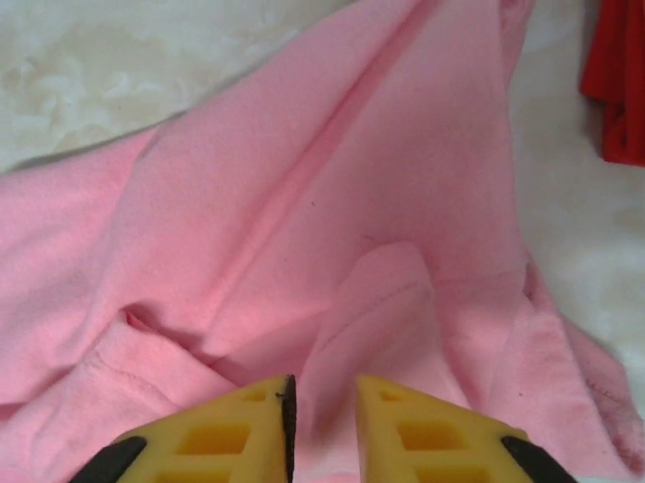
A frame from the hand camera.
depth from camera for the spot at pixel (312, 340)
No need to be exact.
14 cm

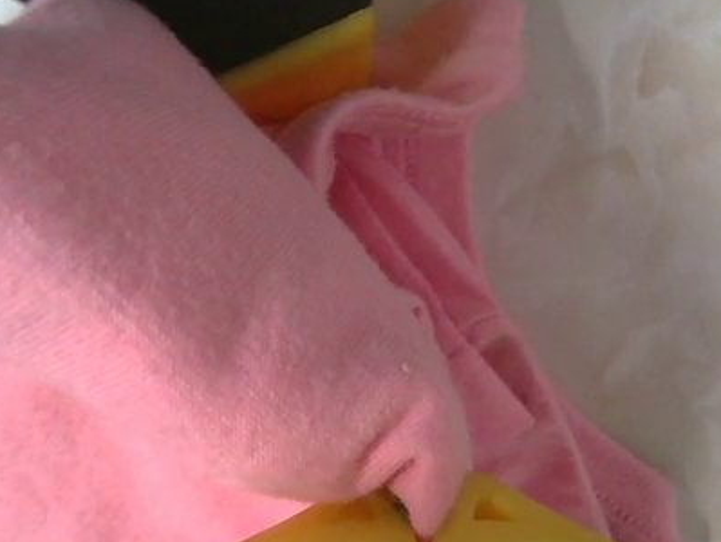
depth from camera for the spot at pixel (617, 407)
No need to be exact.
17 cm

